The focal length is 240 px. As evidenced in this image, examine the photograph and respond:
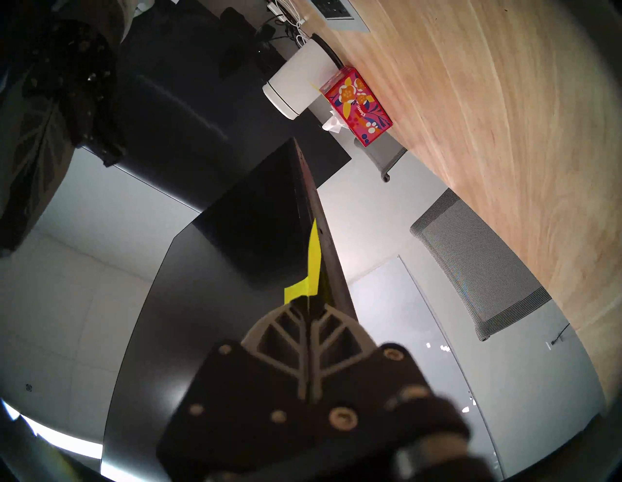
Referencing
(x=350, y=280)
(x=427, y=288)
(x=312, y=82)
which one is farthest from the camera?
(x=350, y=280)

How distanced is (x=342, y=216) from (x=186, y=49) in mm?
1580

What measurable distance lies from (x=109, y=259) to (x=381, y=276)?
2.715m

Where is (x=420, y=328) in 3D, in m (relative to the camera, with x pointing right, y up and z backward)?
(1.104, -0.877, -2.243)

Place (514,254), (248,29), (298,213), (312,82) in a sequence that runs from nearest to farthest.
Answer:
(298,213) < (514,254) < (312,82) < (248,29)

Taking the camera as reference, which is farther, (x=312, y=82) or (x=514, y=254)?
(x=312, y=82)

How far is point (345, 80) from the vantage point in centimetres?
65.9

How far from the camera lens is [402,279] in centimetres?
254.2

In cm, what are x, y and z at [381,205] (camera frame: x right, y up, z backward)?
(64.1, 29.8, -205.7)

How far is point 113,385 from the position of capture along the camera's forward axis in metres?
1.393

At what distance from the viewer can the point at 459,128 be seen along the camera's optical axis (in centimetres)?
33.6

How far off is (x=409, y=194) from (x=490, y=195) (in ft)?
5.680

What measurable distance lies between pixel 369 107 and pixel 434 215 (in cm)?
42.4

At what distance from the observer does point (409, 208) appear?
2146 mm

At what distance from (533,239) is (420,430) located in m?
0.444

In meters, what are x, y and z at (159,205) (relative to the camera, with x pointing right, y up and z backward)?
(-1.049, 0.238, -1.561)

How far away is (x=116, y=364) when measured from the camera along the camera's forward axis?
1.491 meters

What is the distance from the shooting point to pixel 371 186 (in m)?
1.876

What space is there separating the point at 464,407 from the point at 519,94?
2490 millimetres

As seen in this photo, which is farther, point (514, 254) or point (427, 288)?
point (427, 288)

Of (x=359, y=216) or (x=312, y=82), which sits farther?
(x=359, y=216)

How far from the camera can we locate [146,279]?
6.787 feet

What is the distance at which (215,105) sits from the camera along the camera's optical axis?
1128 mm
